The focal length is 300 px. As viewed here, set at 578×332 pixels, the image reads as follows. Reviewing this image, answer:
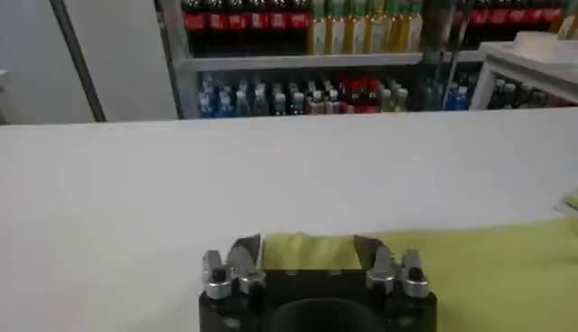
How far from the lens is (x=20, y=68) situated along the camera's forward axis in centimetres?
153.9

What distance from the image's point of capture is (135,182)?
0.316 meters

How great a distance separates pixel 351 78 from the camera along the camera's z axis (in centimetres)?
124.4

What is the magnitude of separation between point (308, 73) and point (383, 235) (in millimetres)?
1186

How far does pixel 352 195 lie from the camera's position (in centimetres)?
29.8

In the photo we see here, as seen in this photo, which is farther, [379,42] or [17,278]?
[379,42]

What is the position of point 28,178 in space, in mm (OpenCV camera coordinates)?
(-285, 9, 323)

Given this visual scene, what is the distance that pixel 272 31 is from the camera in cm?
105.3

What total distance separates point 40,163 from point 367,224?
37.6 centimetres

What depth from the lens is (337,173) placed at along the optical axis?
0.330 metres

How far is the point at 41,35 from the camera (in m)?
1.469

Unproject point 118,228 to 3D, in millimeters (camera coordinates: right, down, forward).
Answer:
(-149, 51, 258)

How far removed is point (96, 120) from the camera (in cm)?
170.3

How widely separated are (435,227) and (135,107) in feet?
5.942

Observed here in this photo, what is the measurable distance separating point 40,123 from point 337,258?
2.110 m

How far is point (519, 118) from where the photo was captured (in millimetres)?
451

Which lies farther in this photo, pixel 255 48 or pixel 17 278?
pixel 255 48

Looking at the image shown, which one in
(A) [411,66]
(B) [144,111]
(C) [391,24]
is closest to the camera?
(C) [391,24]

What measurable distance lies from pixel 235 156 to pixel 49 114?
1.873m

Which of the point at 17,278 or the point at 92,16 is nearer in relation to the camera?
the point at 17,278

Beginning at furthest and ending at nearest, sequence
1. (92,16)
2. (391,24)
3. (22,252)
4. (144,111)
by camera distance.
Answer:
(144,111) → (92,16) → (391,24) → (22,252)

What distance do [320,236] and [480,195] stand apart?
0.176 m

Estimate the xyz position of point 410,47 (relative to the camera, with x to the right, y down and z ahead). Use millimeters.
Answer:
(457, -465, 1124)
